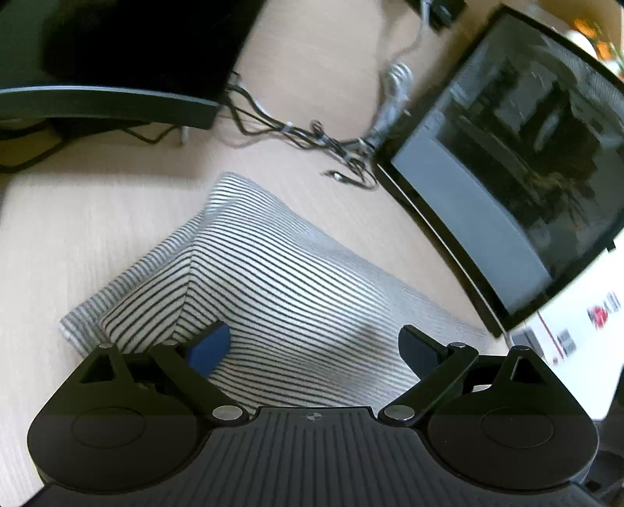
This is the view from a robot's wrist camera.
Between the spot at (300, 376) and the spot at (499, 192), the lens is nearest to the spot at (300, 376).
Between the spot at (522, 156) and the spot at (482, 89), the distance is 4.8 in.
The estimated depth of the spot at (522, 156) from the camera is 12.3 in.
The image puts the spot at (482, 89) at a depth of 13.1 in.
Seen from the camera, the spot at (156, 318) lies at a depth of 4.7 in.
